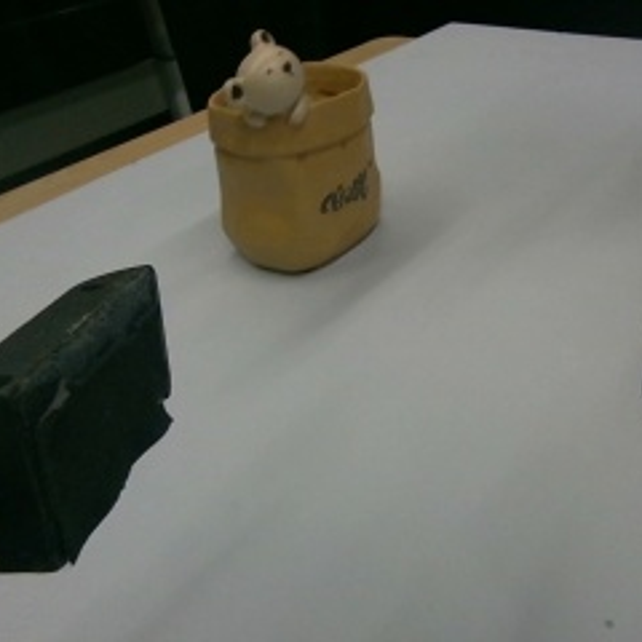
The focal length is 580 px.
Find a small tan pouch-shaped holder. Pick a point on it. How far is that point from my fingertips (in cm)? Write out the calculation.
Where the fingertips would meet: pixel (420, 331), depth: about 11.2 cm
Small tan pouch-shaped holder: pixel (298, 167), depth: about 25.5 cm
Ahead = object depth - fingertip depth = 25.5 - 11.2 = 14.3 cm
Right of the fingertips: about -4.1 cm
Down from the fingertips: about -7.0 cm
Total distance = sqrt(ahead^2 + right^2 + down^2) = sqrt(14.3^2 + (-4.1)^2 + (-7.0)^2) = 16.4 cm
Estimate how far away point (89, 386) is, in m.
0.08
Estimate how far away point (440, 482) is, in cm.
18.8
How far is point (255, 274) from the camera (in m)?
0.29
